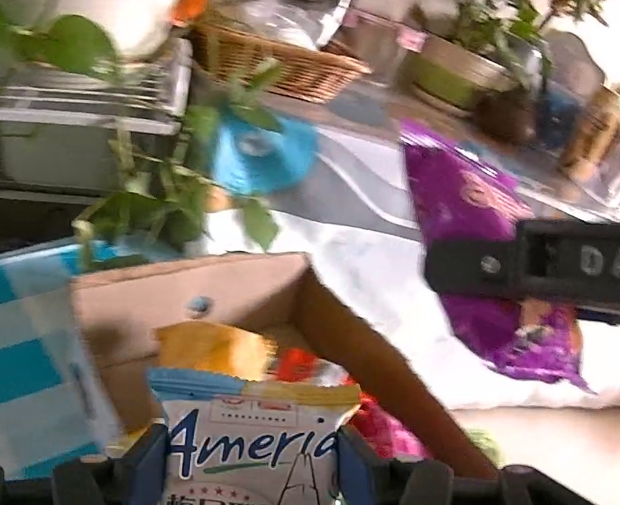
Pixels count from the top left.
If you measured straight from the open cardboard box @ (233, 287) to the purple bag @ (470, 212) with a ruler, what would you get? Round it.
approx 22 cm
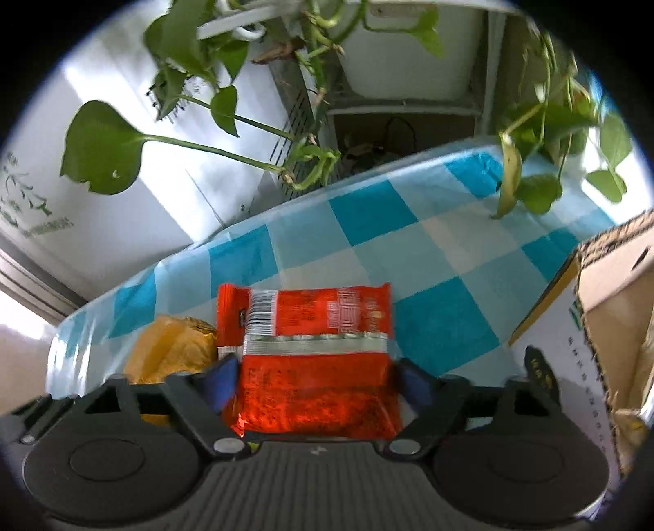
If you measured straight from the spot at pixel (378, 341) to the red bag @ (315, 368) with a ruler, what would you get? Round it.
approx 3 cm
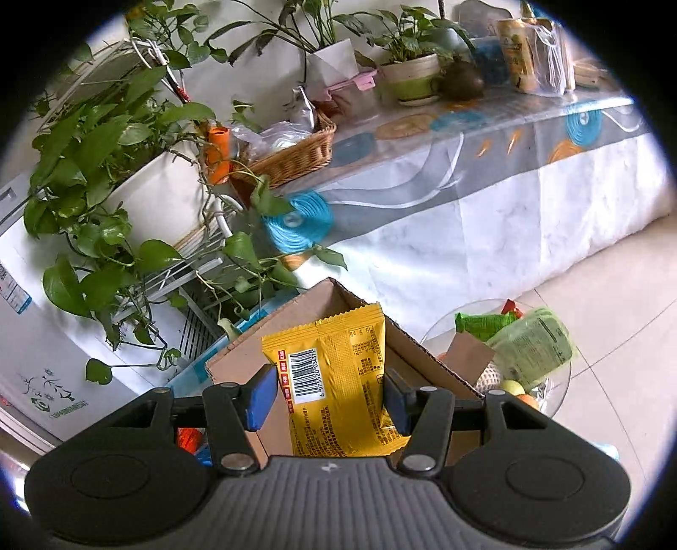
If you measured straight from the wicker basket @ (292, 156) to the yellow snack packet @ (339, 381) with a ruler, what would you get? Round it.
approx 43 cm
